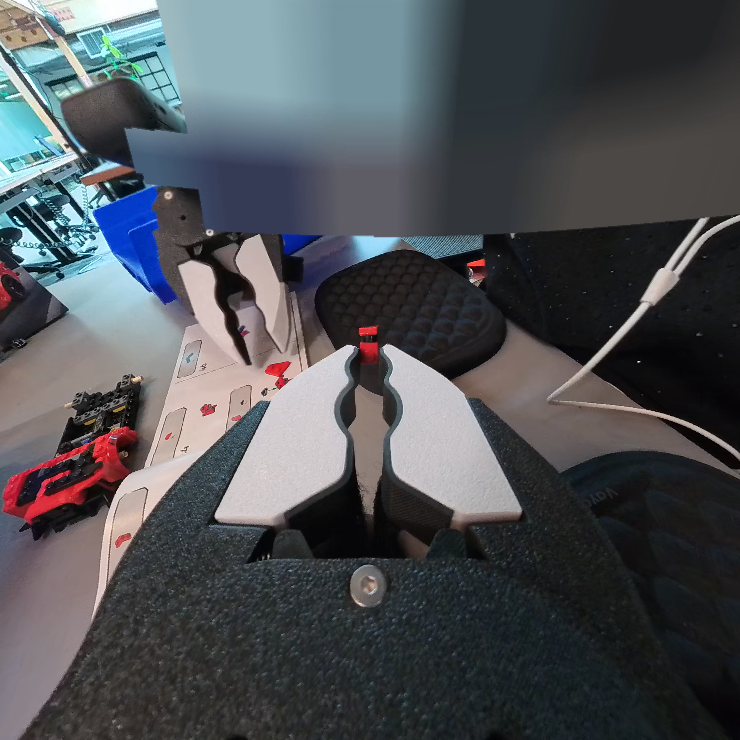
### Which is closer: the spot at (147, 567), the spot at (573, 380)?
the spot at (147, 567)

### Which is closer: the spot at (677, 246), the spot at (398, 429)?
the spot at (398, 429)

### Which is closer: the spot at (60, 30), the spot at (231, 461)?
the spot at (231, 461)

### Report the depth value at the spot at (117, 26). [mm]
4496 millimetres

